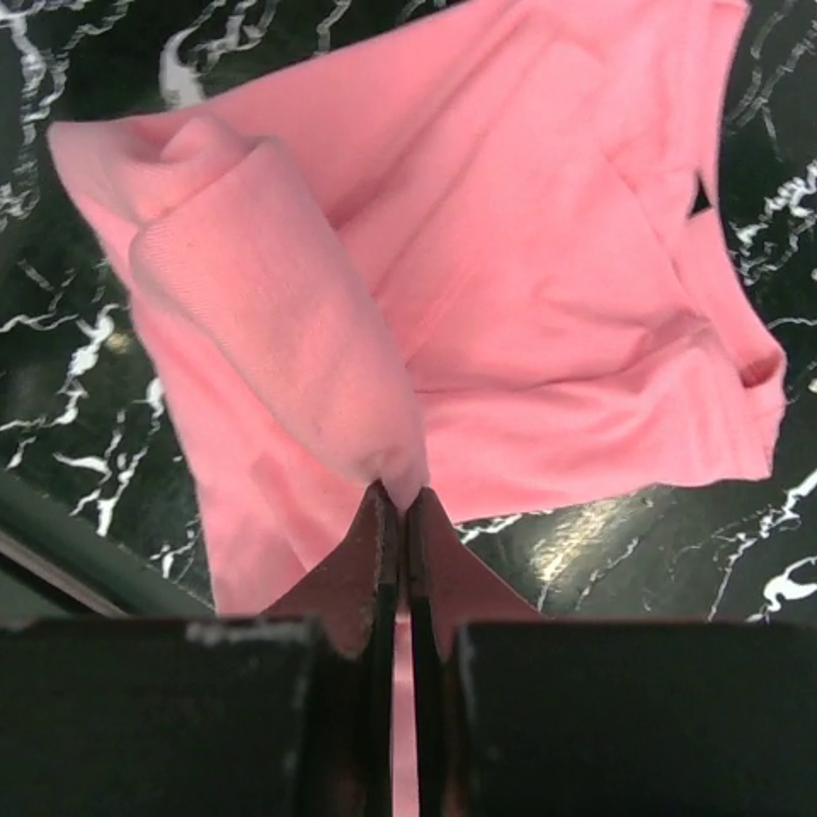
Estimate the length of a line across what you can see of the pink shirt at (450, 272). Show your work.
Physical span ≈ 19.5 cm
Opposite edges: (388, 35), (514, 512)
Span in pixels = √((514 − 388)² + (512 − 35)²) = 493 px
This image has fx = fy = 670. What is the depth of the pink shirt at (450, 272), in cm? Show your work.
Distance from the camera = focal length × physical span ÷ span in pixels = 670 × 19.5 ÷ 493 = 26.5 cm
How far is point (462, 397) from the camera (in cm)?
27.2
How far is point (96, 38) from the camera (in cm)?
24.6
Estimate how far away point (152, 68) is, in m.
0.250
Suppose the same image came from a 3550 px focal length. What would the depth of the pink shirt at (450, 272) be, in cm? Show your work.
Distance from the camera = focal length × physical span ÷ span in pixels = 3550 × 19.5 ÷ 493 = 140.4 cm
